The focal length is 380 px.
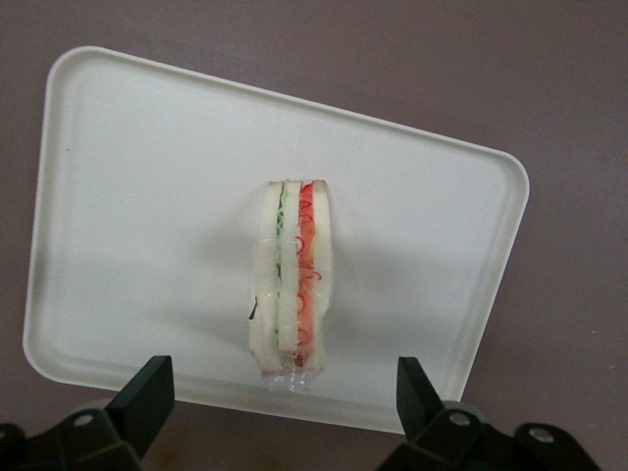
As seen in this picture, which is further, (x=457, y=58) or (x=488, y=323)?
(x=488, y=323)

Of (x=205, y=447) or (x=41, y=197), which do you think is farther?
(x=205, y=447)

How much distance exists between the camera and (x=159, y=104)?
28.7cm

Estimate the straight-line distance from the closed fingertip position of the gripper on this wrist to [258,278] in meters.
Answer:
0.097

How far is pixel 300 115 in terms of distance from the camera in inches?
11.70

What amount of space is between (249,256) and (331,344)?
107mm

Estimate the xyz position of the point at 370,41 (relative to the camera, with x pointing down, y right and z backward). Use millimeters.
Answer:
(-153, 41, -292)

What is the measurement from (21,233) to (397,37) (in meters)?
0.332

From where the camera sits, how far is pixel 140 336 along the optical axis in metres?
0.322

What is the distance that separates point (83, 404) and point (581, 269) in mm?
461

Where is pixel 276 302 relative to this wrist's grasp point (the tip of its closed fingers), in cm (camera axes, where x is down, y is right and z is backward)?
(-1.3, -1.4, -7.9)

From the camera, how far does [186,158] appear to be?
29.7cm

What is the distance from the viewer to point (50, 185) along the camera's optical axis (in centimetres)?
29.0

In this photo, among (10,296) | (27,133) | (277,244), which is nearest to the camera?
(277,244)

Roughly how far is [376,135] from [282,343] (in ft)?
0.584

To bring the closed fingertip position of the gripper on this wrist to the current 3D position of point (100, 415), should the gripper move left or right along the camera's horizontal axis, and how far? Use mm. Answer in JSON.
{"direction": "left", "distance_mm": 50}

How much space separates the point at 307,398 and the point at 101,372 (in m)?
0.180

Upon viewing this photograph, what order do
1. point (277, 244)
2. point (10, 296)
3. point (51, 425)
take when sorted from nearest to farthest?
point (277, 244), point (10, 296), point (51, 425)

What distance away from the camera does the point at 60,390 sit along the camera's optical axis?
0.326 metres

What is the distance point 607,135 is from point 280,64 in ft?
0.923

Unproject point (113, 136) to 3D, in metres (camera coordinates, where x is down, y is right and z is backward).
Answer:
(-0.079, -0.155, -0.289)

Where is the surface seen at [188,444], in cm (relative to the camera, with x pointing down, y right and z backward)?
(18.8, -11.8, -34.8)

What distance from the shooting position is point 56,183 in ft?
0.954

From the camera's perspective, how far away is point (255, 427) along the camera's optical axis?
0.350 m

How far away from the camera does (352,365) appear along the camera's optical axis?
344 mm

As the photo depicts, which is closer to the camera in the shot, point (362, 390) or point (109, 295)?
point (109, 295)

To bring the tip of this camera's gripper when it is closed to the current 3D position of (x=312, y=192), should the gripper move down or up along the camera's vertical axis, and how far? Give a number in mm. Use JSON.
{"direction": "up", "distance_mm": 89}
